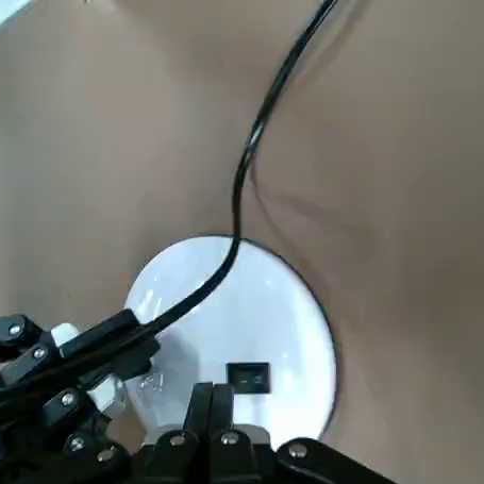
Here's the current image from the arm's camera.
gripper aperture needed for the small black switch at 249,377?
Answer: 1.6 centimeters
